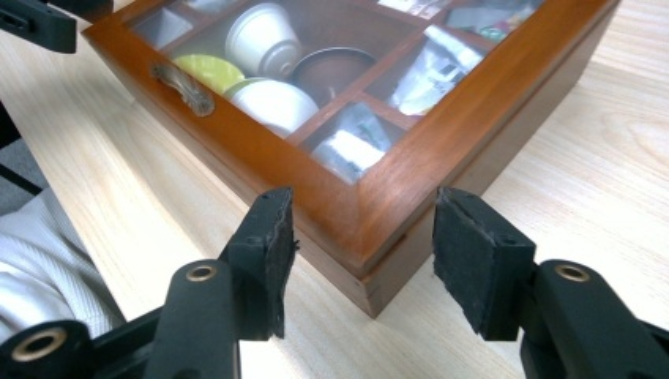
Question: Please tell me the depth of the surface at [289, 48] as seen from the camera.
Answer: ~8 inches

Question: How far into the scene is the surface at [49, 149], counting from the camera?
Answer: ~10 inches

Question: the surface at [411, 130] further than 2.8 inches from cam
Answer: yes

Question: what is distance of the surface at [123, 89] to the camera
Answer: ~11 inches

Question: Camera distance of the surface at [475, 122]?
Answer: ~5 inches

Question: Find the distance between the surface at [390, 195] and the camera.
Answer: ~5 inches

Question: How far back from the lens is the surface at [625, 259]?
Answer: ~6 inches

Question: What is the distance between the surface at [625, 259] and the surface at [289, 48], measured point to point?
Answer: ~8 inches

